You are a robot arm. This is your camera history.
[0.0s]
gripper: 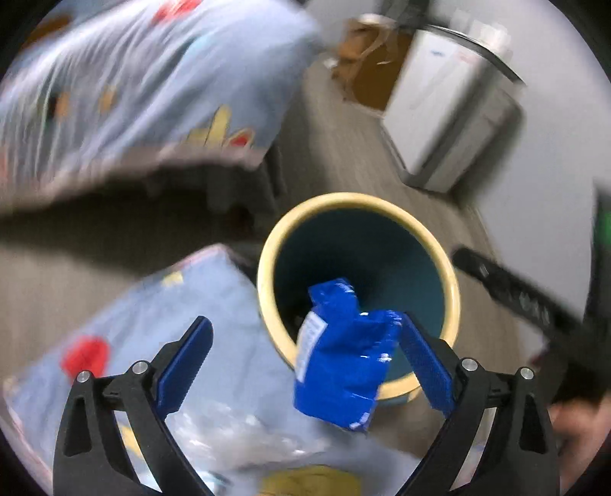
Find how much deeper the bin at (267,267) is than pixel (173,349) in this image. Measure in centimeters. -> 15.9 cm
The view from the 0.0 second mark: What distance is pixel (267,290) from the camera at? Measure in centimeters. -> 22.3 cm
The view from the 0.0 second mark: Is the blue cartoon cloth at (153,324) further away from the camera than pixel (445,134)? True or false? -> false
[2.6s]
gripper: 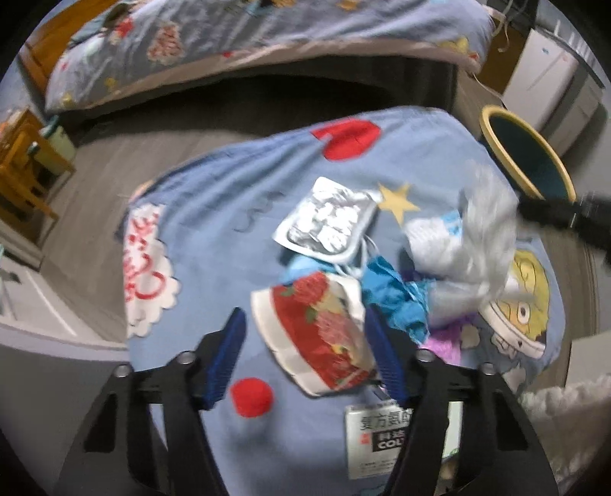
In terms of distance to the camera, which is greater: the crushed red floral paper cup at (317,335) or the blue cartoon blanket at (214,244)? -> the blue cartoon blanket
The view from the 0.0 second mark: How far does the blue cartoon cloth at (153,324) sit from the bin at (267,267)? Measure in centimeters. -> 14.2 cm
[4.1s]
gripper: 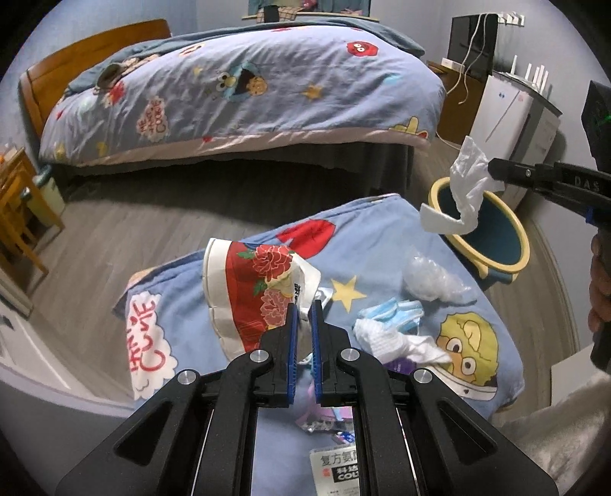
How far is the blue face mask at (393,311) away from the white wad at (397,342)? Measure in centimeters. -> 5.5 cm
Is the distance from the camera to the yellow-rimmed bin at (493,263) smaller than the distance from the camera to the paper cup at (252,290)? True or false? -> false
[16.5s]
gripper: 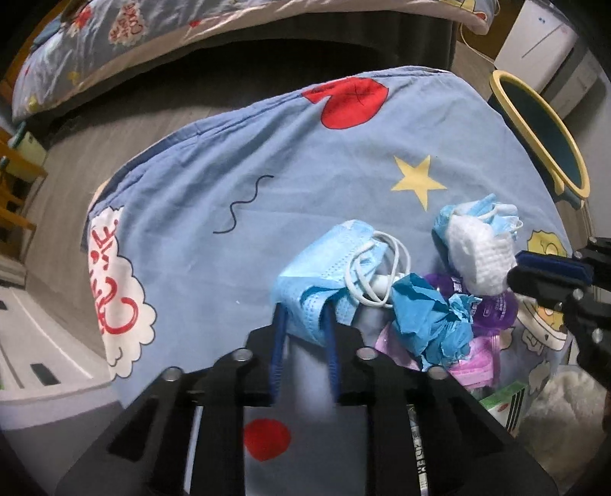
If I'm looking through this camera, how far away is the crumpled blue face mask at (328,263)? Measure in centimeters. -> 13.3 cm
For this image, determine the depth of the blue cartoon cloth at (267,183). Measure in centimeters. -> 17.3 cm
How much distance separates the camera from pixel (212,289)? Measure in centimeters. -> 15.4 cm
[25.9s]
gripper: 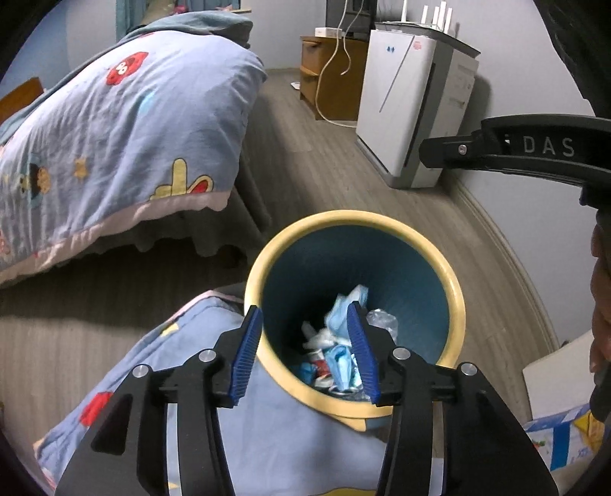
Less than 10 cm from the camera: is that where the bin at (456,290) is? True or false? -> false
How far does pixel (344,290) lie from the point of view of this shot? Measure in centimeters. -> 42.7 cm
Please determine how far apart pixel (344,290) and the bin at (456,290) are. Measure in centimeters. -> 21.5 cm
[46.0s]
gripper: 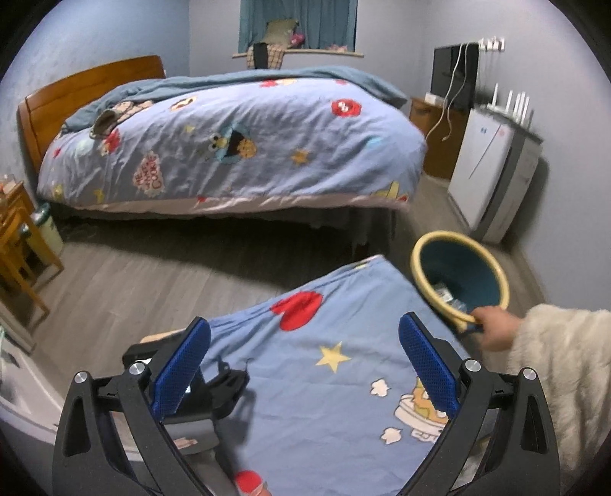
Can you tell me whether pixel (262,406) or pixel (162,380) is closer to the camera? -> pixel (162,380)
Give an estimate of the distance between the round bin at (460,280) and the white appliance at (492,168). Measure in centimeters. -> 58.3 cm
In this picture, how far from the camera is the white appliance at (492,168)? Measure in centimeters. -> 70.7 cm
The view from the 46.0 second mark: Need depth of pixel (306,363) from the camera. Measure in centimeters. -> 33.0 cm
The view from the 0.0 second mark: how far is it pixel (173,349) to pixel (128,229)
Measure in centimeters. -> 59.8 cm
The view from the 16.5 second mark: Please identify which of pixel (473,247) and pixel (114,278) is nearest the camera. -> pixel (473,247)
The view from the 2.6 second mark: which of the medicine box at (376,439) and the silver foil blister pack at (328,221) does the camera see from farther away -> the silver foil blister pack
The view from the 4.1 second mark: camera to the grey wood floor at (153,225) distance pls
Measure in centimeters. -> 68.7 cm
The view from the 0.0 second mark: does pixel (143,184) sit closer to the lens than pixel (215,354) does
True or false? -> false
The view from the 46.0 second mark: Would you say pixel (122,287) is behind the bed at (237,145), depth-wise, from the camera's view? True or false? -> true
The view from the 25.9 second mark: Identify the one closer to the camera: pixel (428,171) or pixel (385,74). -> pixel (385,74)
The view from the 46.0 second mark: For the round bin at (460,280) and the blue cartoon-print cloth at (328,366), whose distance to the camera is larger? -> the round bin
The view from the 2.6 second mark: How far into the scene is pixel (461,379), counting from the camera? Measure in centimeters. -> 6.0 cm
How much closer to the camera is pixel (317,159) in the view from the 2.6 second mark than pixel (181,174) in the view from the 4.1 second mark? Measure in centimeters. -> 60.0 cm
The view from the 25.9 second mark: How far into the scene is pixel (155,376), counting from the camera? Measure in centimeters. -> 6.3 cm
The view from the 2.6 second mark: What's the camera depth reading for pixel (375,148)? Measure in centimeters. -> 26.0 cm
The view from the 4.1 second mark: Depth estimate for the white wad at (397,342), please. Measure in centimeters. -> 21.0 cm
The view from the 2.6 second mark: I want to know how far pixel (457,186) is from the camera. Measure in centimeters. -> 23.8 cm
